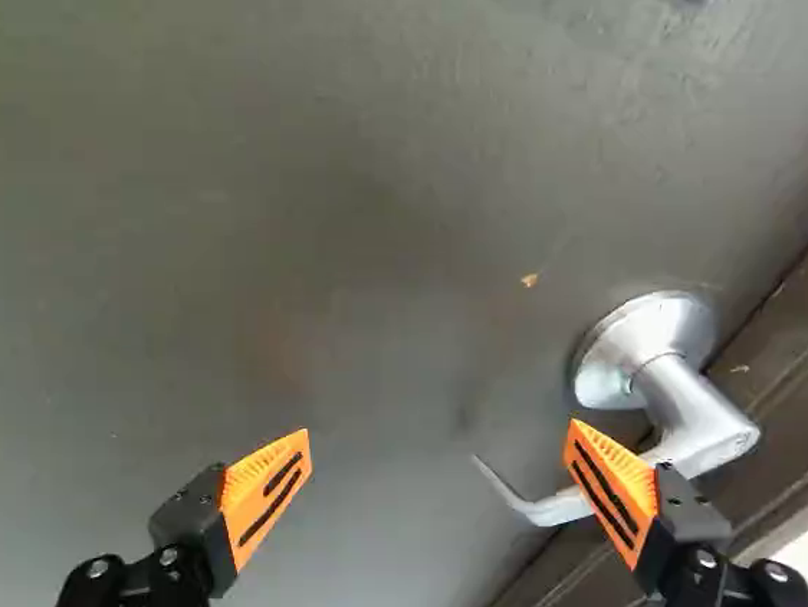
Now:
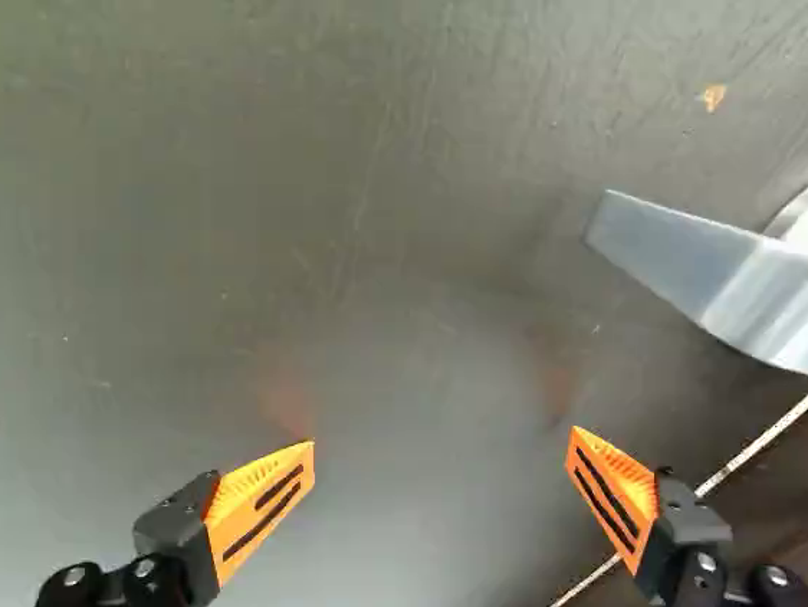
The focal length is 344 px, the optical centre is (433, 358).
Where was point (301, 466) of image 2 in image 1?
[299, 453]
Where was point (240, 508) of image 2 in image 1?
moved
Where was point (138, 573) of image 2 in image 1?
on the gripper
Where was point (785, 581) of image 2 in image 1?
on the gripper
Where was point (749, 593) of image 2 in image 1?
on the gripper
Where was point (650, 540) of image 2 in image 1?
on the gripper
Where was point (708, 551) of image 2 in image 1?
on the gripper
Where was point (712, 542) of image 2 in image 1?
on the gripper
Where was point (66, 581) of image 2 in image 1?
on the gripper
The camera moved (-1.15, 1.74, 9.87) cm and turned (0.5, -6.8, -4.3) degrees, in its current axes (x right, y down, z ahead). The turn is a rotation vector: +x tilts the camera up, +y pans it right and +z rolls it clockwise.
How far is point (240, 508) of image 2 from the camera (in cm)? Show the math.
Same point in image 1: it moved, so can't triangulate
Depth ≈ 11.0 cm
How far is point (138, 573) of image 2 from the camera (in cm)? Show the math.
Same point in image 1: it moves with the camera, so can't triangulate
Depth ≈ 8.4 cm
